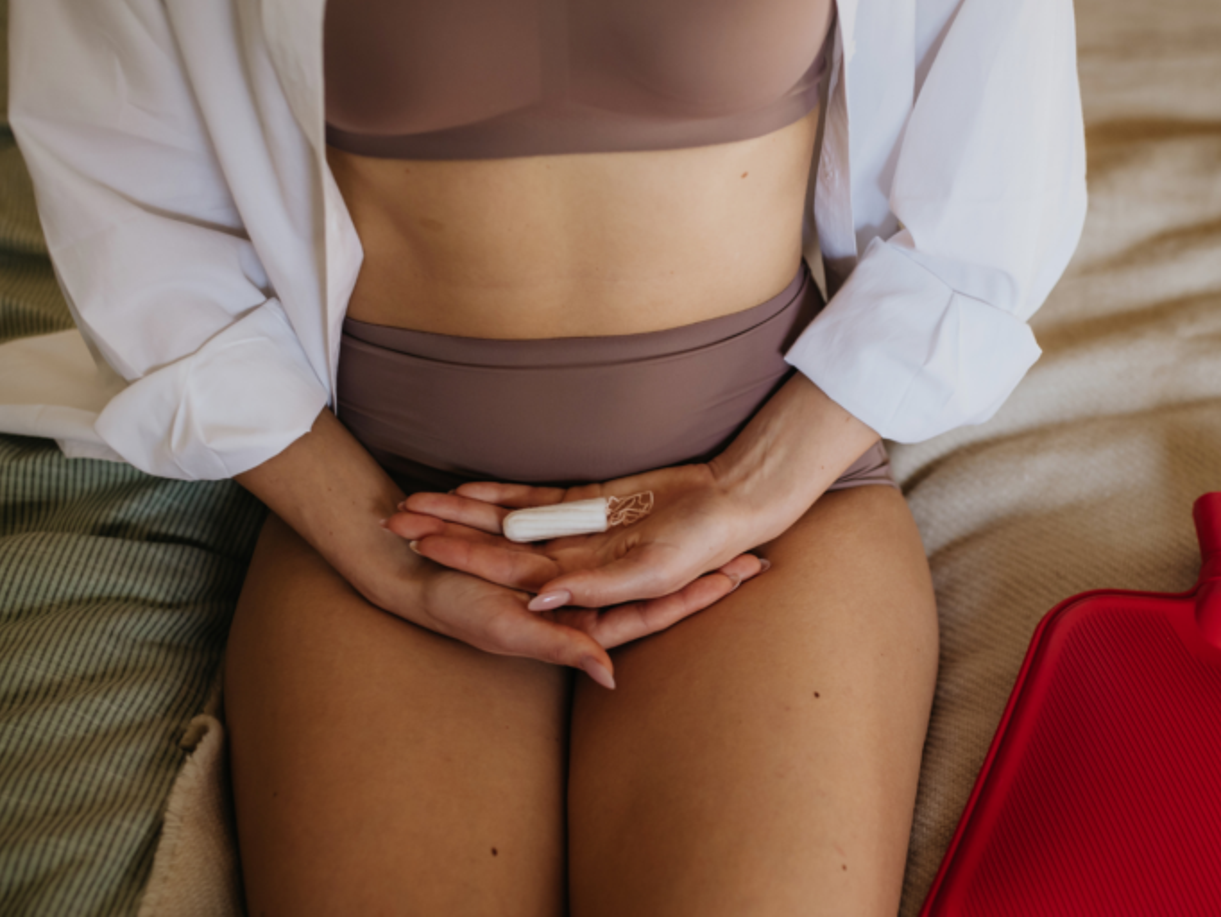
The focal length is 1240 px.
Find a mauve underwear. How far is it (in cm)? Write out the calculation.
Location: (568, 398)
Opposite edges: (337, 414), (881, 443)
Size in the image = √((881 - 337)² + (443 - 414)²) = 545 px
Actual size ≈ 31.1 cm
Depth = focal length · actual size / size in the image = 1240 · 31.1 / 545 = 70.8 cm
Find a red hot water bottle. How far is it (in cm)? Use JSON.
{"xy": [1189, 747], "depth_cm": 64.2}
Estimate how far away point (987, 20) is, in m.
0.66
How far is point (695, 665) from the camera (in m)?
0.66
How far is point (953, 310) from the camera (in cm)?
71.0
